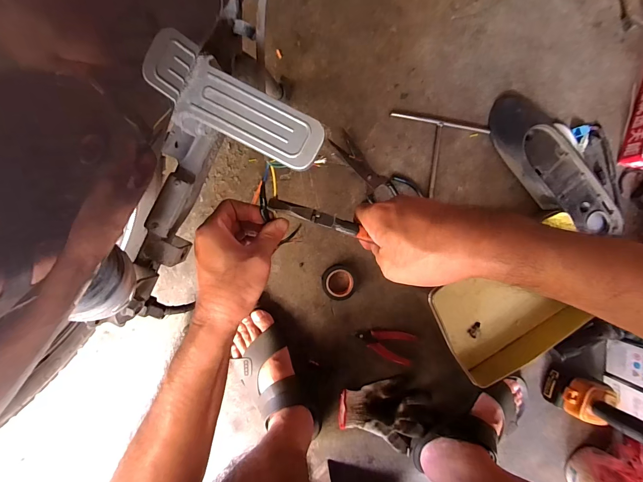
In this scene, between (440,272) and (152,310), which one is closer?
(440,272)

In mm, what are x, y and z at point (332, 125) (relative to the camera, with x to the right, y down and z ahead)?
(20, -207, 566)

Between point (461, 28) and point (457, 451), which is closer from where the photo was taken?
point (457, 451)

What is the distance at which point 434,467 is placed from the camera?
1.831ft

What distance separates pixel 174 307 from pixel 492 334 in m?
0.591

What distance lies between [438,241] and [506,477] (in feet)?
1.577

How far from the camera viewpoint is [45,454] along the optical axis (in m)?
0.582

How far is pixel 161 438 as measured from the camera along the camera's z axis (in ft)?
0.897

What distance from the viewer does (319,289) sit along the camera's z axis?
0.580m

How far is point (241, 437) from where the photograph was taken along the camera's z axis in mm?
576

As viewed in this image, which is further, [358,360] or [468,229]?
[358,360]

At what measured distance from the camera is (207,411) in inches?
11.68

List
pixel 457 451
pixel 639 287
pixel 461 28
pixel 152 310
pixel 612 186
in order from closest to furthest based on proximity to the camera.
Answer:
1. pixel 639 287
2. pixel 152 310
3. pixel 457 451
4. pixel 461 28
5. pixel 612 186

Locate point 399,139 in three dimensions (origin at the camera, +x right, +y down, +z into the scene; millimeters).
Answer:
(146, -189, 588)

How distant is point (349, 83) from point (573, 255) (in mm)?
488

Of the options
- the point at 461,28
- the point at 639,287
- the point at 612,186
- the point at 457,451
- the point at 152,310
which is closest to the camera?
the point at 639,287

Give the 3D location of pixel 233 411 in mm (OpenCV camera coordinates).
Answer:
(-162, 312, 579)

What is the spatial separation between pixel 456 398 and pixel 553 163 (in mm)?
502

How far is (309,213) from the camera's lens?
0.300 meters

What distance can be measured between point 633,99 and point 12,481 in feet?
4.571

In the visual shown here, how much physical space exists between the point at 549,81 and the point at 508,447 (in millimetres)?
746

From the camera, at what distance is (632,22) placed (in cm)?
63.3

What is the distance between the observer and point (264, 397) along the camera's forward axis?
509 mm
